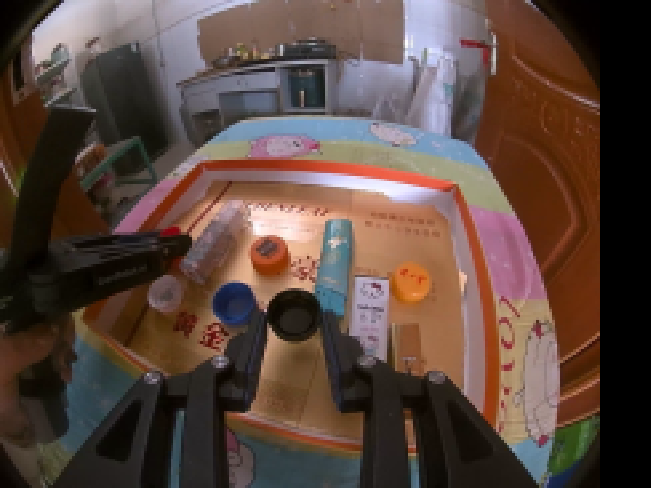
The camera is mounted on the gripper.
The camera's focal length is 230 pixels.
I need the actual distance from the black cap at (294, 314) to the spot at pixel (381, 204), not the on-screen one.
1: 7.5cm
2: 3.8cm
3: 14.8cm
3: 14.8cm
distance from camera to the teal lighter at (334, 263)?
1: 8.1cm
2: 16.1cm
2: 16.1cm
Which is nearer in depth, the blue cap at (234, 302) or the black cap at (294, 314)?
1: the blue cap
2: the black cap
2: the black cap
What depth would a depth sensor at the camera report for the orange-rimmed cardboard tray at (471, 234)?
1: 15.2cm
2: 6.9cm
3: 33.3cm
1: 15.2cm
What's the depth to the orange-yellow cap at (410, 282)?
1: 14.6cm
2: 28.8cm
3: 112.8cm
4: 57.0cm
1: 14.6cm
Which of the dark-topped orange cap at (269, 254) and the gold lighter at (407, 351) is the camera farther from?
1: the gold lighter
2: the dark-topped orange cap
2: the dark-topped orange cap
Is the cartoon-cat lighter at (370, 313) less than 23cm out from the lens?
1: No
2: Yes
2: Yes
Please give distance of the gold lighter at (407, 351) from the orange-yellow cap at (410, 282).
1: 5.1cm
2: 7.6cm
1: 5.1cm
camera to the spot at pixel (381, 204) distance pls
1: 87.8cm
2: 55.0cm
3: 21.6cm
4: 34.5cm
3: 21.6cm
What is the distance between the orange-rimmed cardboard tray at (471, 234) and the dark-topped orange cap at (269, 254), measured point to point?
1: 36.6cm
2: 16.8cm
2: 16.8cm
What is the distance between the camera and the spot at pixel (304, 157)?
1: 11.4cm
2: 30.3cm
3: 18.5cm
2: 30.3cm
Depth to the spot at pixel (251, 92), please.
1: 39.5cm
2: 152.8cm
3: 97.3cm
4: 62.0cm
2: 152.8cm
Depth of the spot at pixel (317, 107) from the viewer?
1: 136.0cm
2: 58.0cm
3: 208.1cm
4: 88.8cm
1: 136.0cm
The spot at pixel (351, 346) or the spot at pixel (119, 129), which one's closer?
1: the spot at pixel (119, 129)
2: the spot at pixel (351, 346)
2: the spot at pixel (351, 346)
